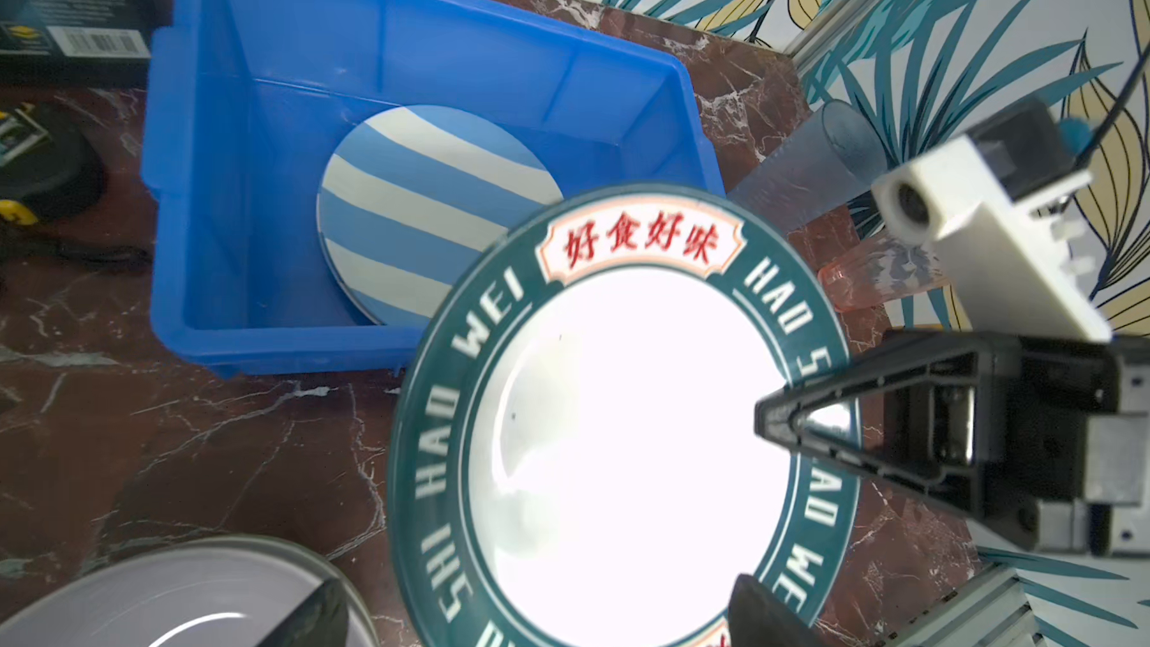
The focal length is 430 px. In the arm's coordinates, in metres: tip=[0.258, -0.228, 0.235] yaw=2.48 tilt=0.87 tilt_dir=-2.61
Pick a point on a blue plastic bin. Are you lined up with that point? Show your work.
Blue plastic bin: pixel (290, 53)
Where the gripper would land if it went straight down: (461, 565)
Offset right in the image ≈ -0.110 m
Offset up in the image ≈ 0.311 m
Image right, in the arm's axes = (cos(yaw), sin(yaw)) = (cos(2.48), sin(2.48)) = (-0.789, 0.614)
Image up, in the arm's axes = (-sin(yaw), cos(yaw)) = (-0.614, -0.789)
Move = offset right × image right + offset up × image up = -0.110 × (-0.789, 0.614) + 0.311 × (-0.614, -0.789) = (-0.104, -0.313) m
Target = tip + move = (0.258, -0.228) + (-0.104, -0.313) = (0.154, -0.541) m
Length of the move = √((-0.104)² + (-0.313)²) = 0.330 m
Lined up (within 0.02 m)? 0.330 ≥ 0.02, so no
